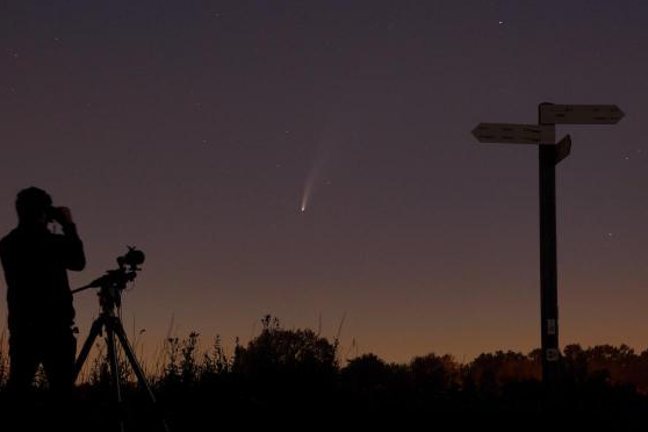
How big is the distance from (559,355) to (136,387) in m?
4.44

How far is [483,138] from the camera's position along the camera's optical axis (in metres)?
9.27

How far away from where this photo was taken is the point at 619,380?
383 inches

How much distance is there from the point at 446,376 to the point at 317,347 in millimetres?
1496

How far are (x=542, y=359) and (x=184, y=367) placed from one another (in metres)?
3.82

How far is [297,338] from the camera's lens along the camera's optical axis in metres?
10.0

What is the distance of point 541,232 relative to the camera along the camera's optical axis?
991 centimetres

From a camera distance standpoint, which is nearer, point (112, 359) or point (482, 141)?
point (112, 359)

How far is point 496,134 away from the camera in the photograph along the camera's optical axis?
9.34 metres

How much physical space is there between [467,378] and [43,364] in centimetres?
494

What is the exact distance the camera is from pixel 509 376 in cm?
1014

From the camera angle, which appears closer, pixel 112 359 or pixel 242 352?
pixel 112 359

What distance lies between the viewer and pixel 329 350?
10.2 metres

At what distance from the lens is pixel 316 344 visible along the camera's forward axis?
1017cm

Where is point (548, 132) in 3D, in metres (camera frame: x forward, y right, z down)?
(9.67, 2.38, -0.88)

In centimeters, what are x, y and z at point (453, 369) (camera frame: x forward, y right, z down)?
(1036, 147, 175)

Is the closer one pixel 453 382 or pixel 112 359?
pixel 112 359

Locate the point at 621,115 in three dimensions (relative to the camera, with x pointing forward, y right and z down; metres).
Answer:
(9.45, 3.09, -1.04)

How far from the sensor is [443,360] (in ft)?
35.7

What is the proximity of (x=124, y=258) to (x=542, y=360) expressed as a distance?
16.2 ft

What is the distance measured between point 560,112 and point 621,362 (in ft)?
11.3
